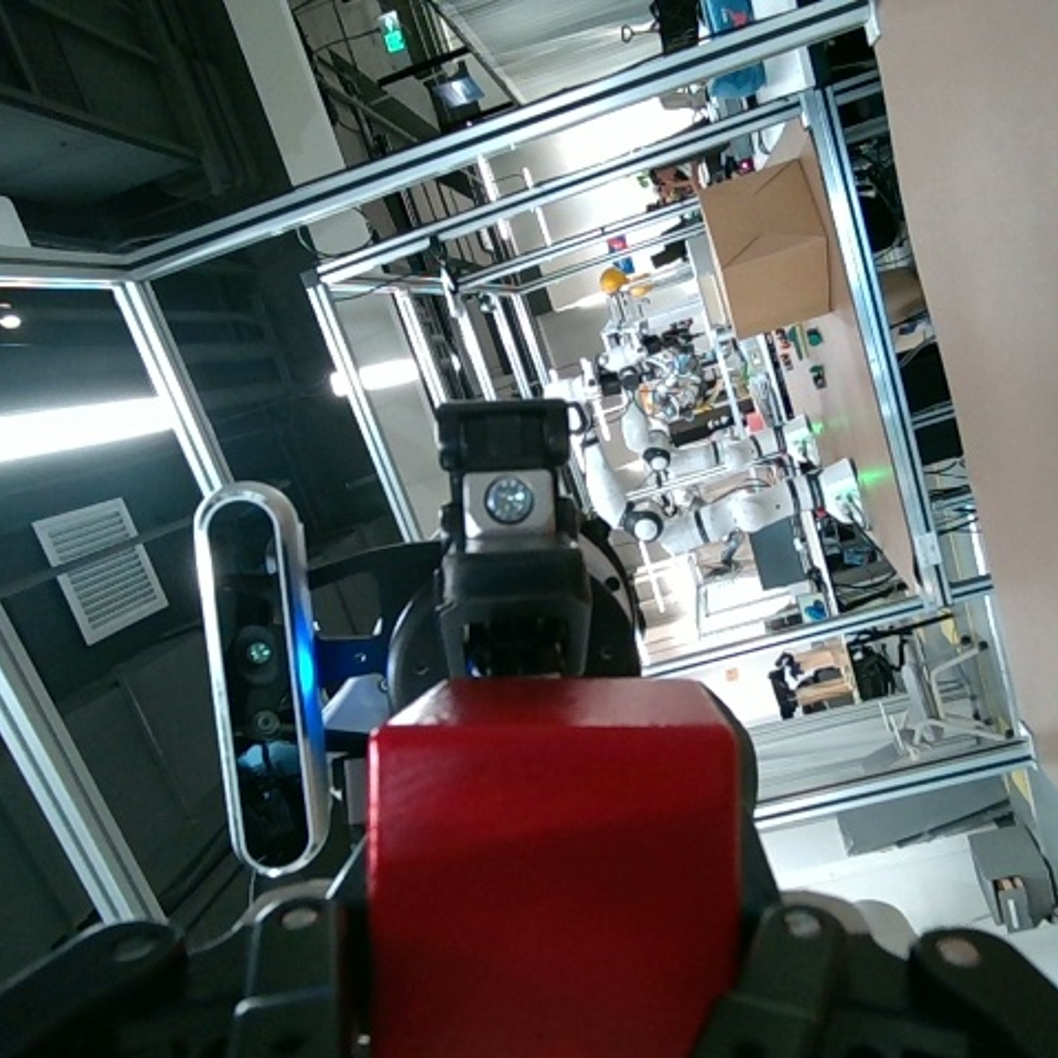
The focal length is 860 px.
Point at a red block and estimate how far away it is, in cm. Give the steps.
Location: (554, 849)
Edges: (369, 868), (739, 868)
Apparent size = 739 - 369 = 370 px
Physical size ≈ 5.3 cm
Depth = focal length * physical size / apparent size = 860 * 5.3 / 370 = 12.3 cm
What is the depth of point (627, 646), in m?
0.258
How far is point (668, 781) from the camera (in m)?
0.122
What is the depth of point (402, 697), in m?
0.215
